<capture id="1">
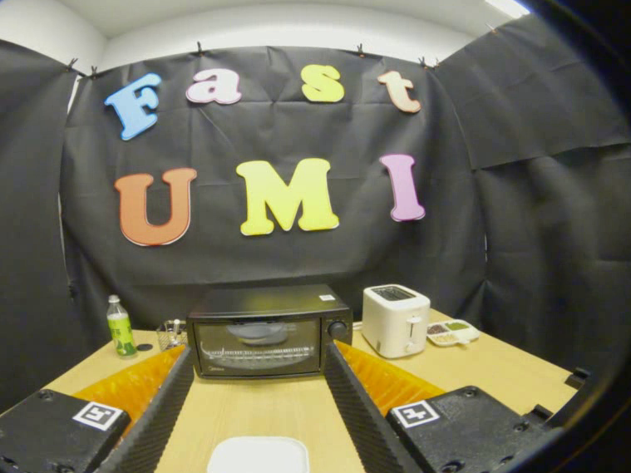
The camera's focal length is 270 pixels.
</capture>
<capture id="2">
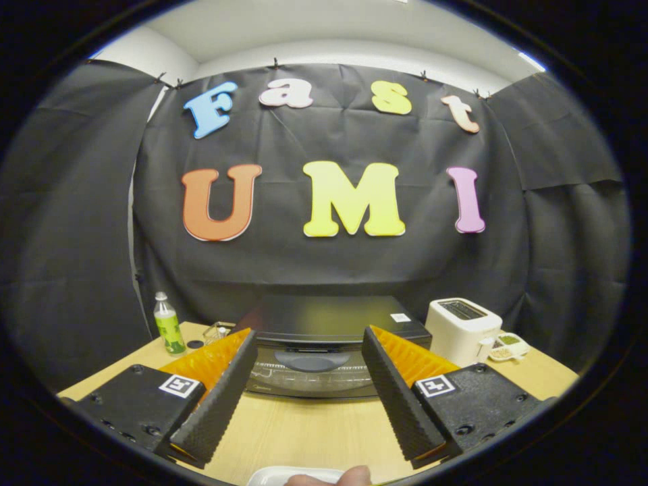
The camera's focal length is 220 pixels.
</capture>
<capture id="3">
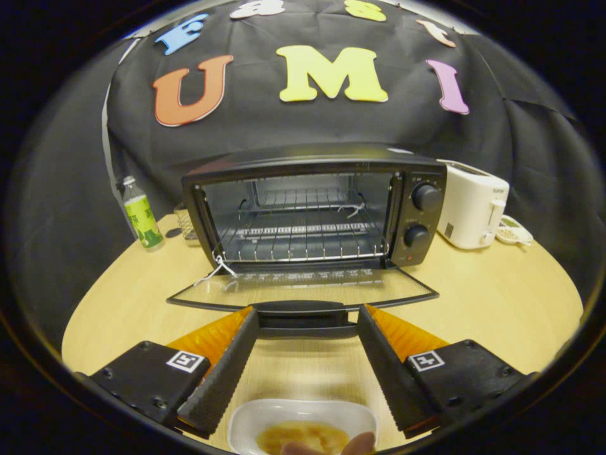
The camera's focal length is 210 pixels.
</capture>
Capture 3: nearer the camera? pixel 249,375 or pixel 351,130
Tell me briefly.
pixel 249,375
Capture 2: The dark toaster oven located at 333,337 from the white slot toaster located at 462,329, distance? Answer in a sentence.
I'd say 0.269 meters.
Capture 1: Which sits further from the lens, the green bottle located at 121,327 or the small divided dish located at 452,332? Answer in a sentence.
The small divided dish sits farther back.
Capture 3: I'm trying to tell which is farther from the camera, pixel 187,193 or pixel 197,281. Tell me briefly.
Pixel 197,281.
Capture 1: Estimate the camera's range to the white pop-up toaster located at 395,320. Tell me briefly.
Roughly 0.582 meters from the viewpoint.
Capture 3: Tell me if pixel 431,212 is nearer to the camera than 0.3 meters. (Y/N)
Y.
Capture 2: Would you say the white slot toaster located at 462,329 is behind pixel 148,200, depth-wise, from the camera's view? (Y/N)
N.
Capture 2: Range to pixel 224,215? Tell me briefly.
Looks like 0.708 meters.
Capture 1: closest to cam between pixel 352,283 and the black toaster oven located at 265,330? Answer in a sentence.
It looks like the black toaster oven located at 265,330 is nearer.
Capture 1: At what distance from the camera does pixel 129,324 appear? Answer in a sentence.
It's 0.558 meters away.
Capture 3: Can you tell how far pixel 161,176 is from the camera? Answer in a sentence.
That's 0.579 meters.
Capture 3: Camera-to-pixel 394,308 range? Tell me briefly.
0.233 meters.
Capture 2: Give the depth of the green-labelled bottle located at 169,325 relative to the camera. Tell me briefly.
Estimated at 0.406 meters.
